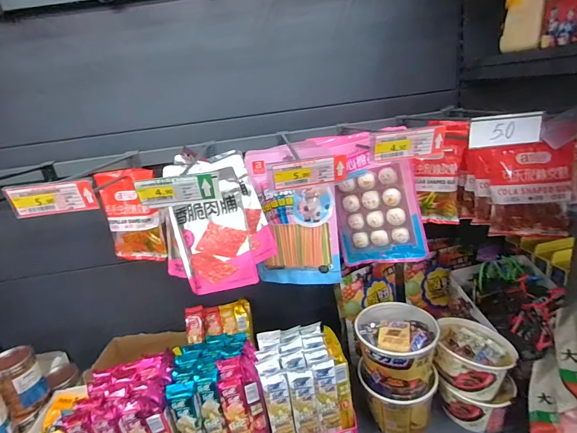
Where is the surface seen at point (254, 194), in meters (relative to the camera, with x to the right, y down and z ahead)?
(-0.062, -0.040, 0.626)

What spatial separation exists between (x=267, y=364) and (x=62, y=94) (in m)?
0.702

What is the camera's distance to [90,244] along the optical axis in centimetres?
86.3

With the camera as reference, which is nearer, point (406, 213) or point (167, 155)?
point (406, 213)

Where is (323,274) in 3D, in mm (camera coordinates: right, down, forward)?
(70, 115, 691)

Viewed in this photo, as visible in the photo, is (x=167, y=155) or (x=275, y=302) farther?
(x=275, y=302)

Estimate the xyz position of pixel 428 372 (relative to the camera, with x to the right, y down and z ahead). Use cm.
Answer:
(27.2, 30.3, 67.2)

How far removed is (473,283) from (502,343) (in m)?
0.176

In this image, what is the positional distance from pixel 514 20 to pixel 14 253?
1.186 metres

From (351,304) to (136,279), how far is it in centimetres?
58.6

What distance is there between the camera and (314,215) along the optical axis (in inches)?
26.34

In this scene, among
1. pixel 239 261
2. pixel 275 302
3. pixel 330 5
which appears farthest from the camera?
pixel 275 302

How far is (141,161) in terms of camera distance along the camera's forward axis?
0.735 meters

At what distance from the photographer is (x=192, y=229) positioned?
566 mm

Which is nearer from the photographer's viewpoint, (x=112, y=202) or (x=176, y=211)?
(x=176, y=211)

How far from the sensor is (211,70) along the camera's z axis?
80.2cm

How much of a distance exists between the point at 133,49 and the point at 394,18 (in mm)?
563

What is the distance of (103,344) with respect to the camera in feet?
3.090

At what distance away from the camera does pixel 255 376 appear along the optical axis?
609 millimetres

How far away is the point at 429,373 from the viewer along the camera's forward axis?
0.673 meters

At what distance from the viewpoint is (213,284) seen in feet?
1.812

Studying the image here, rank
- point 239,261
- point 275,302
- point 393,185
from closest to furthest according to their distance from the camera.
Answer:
point 239,261 → point 393,185 → point 275,302

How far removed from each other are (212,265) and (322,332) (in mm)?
274
